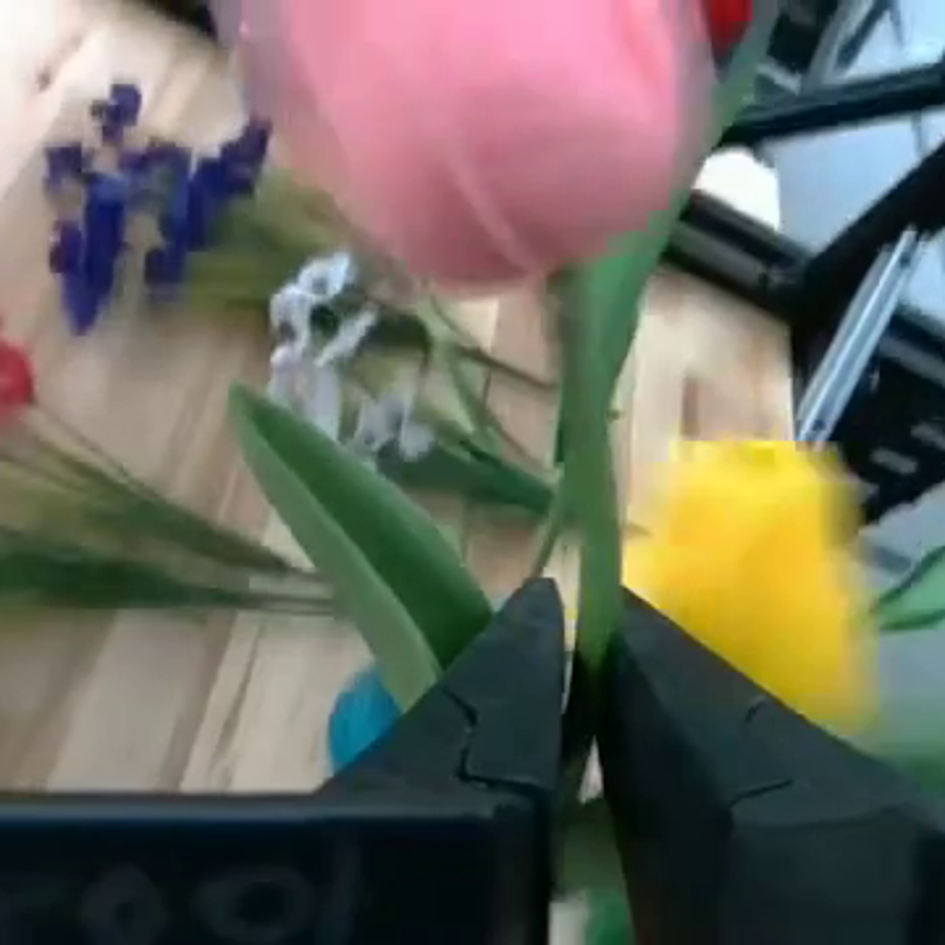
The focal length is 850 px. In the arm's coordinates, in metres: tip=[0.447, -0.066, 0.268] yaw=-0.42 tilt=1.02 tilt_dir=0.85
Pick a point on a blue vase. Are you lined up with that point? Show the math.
Blue vase: pixel (363, 707)
Going straight down, the gripper lands at: (216, 907)
Error right in the image ≈ 0.042 m
Error up in the image ≈ 0.076 m
Image right, in the arm's axes = (cos(yaw), sin(yaw)) = (cos(-0.42), sin(-0.42)) = (0.913, -0.408)
Image up, in the arm's axes = (-sin(yaw), cos(yaw)) = (0.408, 0.913)
Move = error right × image right + error up × image up = 0.042 × (0.913, -0.408) + 0.076 × (0.408, 0.913) = (0.069, 0.052) m
Goal = tip + move = (0.447, -0.066) + (0.069, 0.052) = (0.516, -0.014) m
Length of the move = √(0.069² + 0.052²) = 0.086 m
Lined up (within 0.02 m)? 0.086 ≥ 0.02, so no
